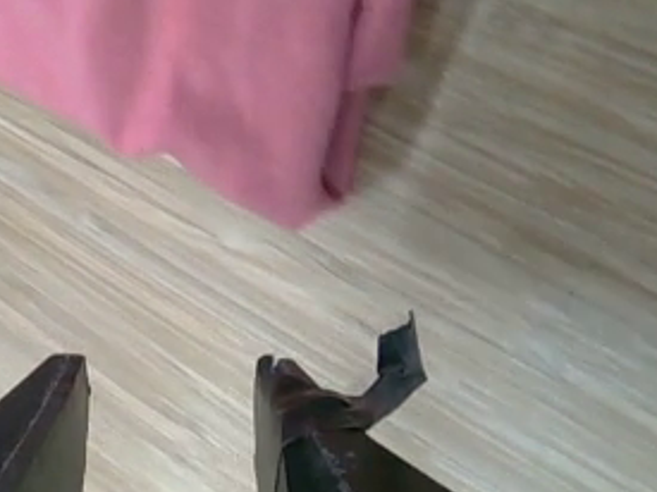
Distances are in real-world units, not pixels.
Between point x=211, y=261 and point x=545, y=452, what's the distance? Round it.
3 in

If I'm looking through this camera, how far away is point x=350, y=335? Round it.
7 in

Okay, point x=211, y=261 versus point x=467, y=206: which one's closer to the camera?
point x=467, y=206

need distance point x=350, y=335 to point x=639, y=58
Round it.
3 in

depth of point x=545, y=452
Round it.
7 in

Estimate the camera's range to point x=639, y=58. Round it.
6 in

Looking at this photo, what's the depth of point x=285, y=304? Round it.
8 in

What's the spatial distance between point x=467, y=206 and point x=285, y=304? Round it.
2 in

